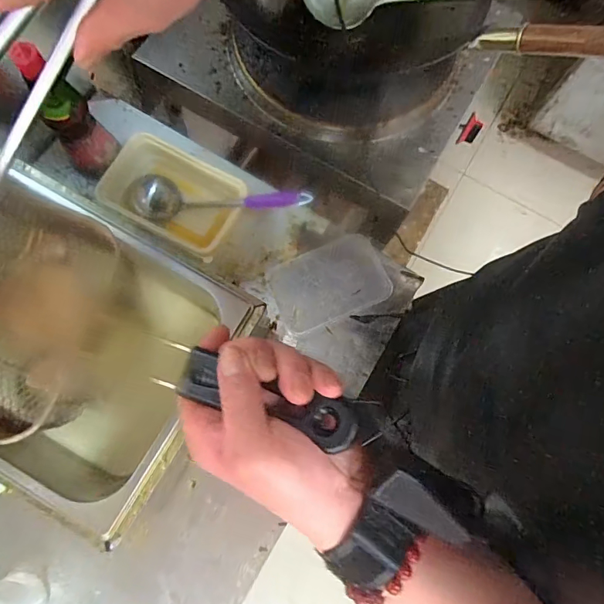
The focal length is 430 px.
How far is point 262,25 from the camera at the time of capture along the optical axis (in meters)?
0.707

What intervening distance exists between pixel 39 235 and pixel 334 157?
0.443 m

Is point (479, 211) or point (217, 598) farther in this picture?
point (479, 211)

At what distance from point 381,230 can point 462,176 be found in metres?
0.983

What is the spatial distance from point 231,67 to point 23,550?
0.763 meters

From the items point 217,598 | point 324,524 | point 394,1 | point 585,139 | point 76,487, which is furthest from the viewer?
point 585,139

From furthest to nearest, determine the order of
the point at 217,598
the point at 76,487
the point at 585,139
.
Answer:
the point at 585,139 > the point at 217,598 > the point at 76,487

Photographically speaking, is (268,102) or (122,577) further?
(268,102)

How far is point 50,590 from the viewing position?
1.735 ft

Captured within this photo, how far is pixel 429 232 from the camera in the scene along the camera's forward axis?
1.484 meters

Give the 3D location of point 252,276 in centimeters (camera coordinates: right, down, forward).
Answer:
(-7.2, -3.7, 63.1)

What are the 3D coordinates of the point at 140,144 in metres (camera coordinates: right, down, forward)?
(-0.233, -0.227, 0.622)

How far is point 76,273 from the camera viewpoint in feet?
1.431

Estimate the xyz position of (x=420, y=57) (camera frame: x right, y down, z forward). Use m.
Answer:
(0.200, -0.412, 0.725)

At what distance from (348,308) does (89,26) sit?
45.1 centimetres

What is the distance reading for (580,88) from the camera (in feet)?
4.382

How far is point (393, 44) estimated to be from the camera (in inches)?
28.22

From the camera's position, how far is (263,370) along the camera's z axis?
0.839 ft

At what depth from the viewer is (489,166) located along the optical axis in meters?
1.645

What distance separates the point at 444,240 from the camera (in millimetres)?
1485

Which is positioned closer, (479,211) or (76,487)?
(76,487)

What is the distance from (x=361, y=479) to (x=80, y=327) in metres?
0.325

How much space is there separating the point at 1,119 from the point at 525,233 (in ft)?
5.007
